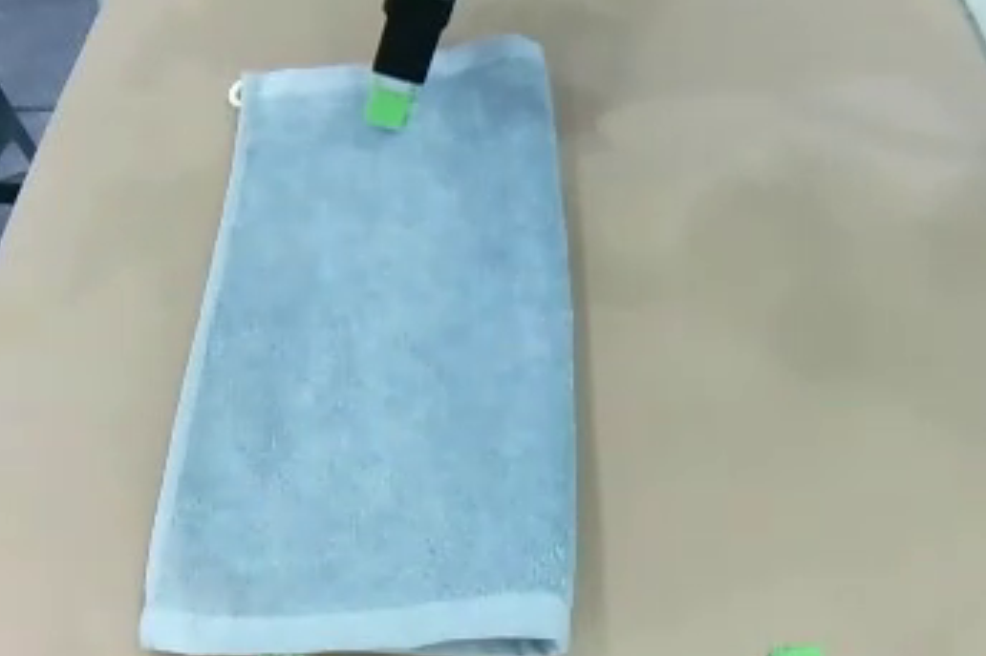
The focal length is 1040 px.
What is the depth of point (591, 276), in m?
0.511
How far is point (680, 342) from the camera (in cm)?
49.1
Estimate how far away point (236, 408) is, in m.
0.456
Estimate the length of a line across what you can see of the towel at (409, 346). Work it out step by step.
Physical size ≈ 17.8 cm
Edge pixels: (193, 344), (571, 348)
Apparent size = √((571 − 193)² + (348 − 344)²) = 378 px
